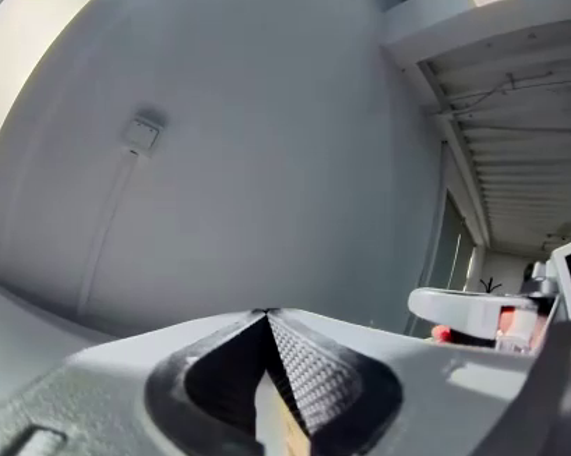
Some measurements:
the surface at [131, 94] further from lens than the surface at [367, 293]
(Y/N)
N.
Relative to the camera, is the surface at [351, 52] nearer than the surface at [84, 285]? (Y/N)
N.
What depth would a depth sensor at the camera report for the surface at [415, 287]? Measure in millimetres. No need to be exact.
It's about 1496 mm away.
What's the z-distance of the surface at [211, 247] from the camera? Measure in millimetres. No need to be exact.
584 mm.
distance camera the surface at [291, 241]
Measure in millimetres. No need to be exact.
740 mm.
